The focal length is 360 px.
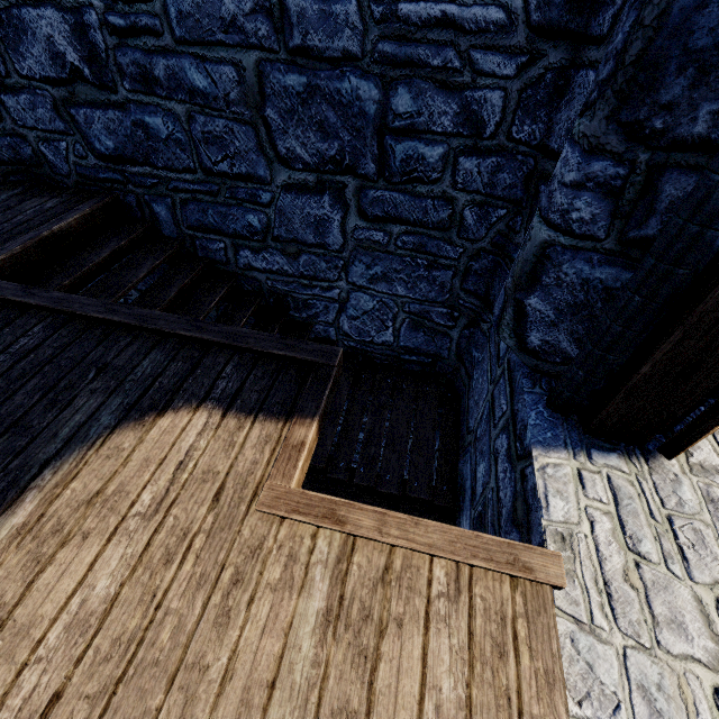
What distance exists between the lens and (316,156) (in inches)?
136

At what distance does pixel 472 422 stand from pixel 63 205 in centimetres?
508

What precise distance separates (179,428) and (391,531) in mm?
1352

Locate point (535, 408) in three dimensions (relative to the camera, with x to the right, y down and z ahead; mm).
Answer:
(1193, 332, 2439)

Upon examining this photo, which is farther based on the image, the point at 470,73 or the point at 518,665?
the point at 470,73

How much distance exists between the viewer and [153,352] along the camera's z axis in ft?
8.35

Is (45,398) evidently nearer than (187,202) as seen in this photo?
Yes

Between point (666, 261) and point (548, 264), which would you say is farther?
point (548, 264)

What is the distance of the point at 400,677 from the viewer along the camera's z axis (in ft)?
4.64

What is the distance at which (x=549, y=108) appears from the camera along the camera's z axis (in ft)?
9.02

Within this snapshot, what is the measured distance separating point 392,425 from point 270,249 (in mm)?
2577

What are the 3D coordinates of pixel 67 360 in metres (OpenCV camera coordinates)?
(-1.98, 0.00, 2.45)

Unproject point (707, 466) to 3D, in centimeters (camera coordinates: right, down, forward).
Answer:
(211, 65, 218)

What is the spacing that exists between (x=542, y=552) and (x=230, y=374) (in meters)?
2.07

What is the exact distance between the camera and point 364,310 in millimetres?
4609

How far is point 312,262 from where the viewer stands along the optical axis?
4.27 m

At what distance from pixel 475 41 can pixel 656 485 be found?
3.25 metres

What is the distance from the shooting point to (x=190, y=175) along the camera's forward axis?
3.85 metres

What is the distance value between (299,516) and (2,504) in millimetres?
1461

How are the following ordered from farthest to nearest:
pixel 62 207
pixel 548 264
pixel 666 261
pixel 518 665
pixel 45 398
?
pixel 62 207 → pixel 45 398 → pixel 548 264 → pixel 666 261 → pixel 518 665

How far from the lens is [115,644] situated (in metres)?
1.43

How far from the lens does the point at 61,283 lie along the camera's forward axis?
11.2 ft

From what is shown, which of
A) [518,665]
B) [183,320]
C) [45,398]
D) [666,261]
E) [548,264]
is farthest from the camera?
[183,320]
